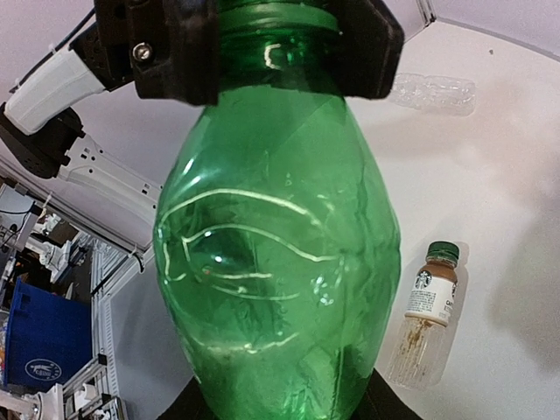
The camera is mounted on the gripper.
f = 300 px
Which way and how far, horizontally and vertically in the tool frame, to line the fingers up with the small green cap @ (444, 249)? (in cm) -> right 19.1, down 8.7
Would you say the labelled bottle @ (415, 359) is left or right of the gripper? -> right
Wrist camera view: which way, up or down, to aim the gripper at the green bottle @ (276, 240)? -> up
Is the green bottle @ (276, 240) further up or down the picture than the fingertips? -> up
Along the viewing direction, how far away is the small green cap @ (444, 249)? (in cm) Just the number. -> 31.3
